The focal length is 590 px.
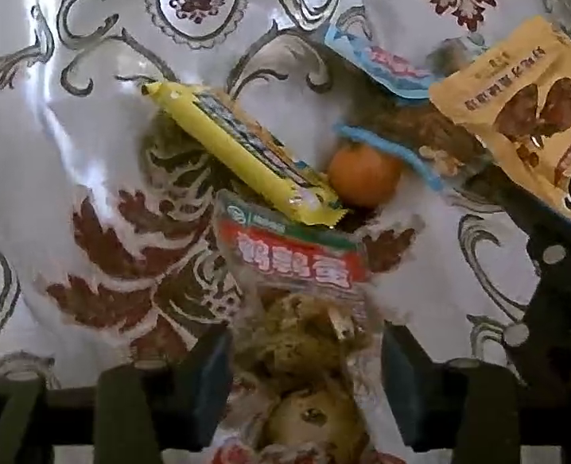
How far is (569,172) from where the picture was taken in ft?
0.609

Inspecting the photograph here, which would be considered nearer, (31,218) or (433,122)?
(31,218)

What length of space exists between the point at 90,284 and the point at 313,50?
0.652ft

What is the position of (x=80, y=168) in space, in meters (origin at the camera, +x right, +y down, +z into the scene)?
(-0.096, -0.029, 0.263)

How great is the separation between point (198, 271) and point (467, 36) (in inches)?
9.26

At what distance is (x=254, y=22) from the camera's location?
1.079 ft

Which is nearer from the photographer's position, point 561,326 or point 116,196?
point 561,326

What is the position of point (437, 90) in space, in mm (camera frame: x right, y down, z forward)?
(61, -56, 225)

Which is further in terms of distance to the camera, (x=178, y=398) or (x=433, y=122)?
(x=433, y=122)

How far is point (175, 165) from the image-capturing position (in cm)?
29.1

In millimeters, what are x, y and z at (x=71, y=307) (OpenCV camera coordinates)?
(-85, 31, 224)

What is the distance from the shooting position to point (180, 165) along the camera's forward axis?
0.291 metres

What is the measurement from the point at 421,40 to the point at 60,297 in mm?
283

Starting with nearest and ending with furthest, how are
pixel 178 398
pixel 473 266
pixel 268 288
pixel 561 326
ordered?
pixel 178 398 < pixel 561 326 < pixel 268 288 < pixel 473 266

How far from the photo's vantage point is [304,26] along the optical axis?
0.344m

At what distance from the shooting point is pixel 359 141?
29.2cm

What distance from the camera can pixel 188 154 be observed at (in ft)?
0.965

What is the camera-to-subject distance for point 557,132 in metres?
0.192

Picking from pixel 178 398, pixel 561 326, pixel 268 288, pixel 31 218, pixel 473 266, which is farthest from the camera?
pixel 473 266

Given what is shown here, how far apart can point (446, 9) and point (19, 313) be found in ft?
1.100

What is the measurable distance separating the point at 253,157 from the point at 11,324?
0.125m

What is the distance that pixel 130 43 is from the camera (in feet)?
1.020

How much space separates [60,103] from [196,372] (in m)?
0.225
